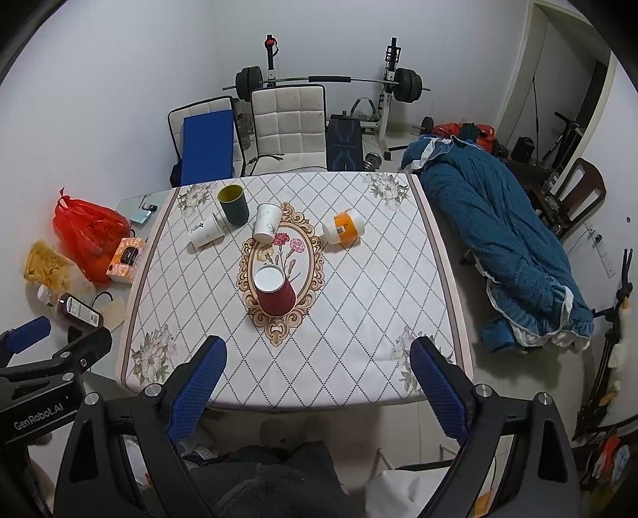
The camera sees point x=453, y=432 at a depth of 6.6 centimetres.
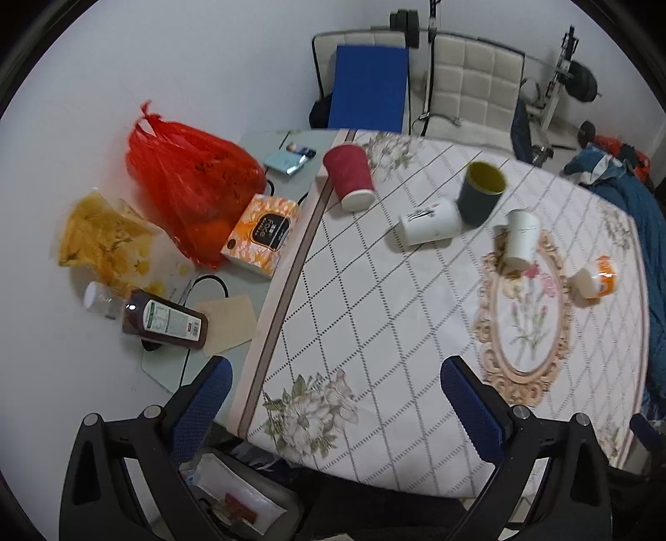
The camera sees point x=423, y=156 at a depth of 48.6 centimetres.
